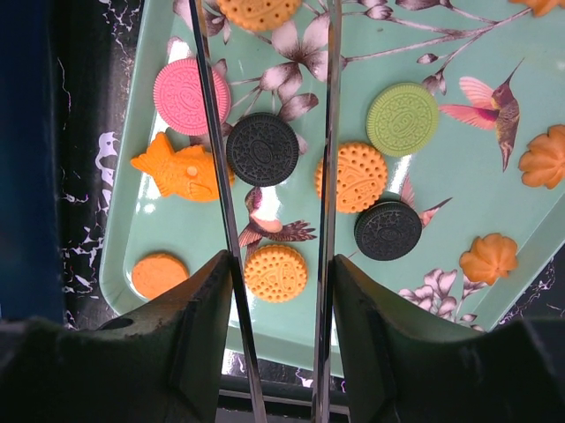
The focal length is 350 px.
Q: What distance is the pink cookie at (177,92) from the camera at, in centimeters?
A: 20.4 cm
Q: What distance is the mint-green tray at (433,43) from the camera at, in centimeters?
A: 19.9 cm
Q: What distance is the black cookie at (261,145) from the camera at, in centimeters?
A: 21.2 cm
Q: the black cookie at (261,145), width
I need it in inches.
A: 1.7 in
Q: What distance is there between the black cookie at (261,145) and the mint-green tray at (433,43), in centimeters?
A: 11.6 cm
